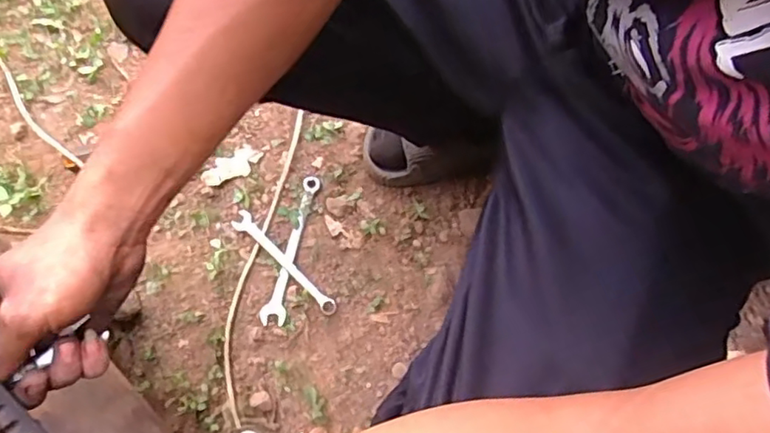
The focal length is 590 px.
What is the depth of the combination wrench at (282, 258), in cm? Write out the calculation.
Opposite edges: (239, 214), (335, 310)
True span across the view ≈ 16.8 cm
Span in pixels = sqrt((335 - 239)^2 + (310 - 214)^2) = 136 px
Depth = focal length * true span / span in pixels = 590 * 16.8 / 136 = 72.9 cm
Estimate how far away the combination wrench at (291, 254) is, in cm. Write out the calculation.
Opposite edges: (317, 177), (267, 325)
True span across the view ≈ 19.5 cm
Span in pixels = sqrt((317 - 267)^2 + (325 - 177)^2) = 156 px
Depth = focal length * true span / span in pixels = 590 * 19.5 / 156 = 73.8 cm
